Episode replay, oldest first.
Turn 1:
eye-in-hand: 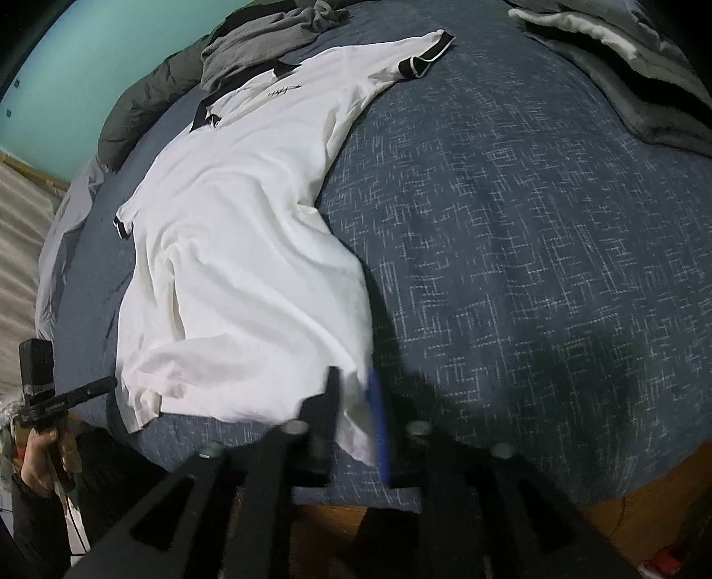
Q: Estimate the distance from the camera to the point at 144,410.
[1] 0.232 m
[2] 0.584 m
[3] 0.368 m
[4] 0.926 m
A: [1]
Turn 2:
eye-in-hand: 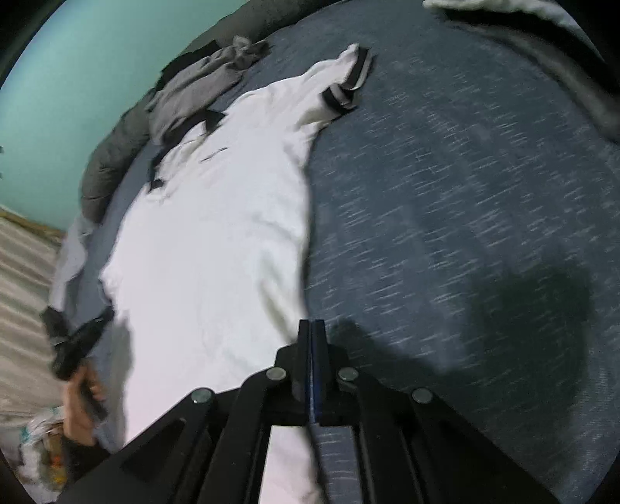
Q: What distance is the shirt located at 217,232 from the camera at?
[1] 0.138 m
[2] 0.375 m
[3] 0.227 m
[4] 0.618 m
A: [3]
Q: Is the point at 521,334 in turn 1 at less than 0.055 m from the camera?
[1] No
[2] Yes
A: [1]
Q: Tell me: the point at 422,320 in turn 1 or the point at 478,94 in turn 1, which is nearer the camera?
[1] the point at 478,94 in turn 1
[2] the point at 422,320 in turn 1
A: [2]
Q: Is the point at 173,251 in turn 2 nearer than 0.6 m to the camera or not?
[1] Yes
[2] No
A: [1]
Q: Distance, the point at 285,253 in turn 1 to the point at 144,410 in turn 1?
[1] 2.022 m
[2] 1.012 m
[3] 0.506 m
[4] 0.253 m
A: [4]
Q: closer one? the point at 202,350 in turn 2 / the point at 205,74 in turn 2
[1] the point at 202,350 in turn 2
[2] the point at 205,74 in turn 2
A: [1]
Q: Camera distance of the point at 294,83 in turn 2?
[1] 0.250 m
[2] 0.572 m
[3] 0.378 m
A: [1]
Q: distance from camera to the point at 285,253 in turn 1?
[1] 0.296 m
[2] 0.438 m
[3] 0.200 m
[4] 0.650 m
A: [3]
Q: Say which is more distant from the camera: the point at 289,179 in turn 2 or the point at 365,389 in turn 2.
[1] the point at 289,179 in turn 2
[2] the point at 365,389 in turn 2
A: [1]
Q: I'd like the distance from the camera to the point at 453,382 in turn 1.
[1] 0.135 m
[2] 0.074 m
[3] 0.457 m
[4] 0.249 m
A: [1]
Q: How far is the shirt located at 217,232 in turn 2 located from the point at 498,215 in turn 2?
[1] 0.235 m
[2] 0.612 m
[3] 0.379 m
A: [1]
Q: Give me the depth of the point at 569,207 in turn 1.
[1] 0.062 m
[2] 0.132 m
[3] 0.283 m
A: [2]
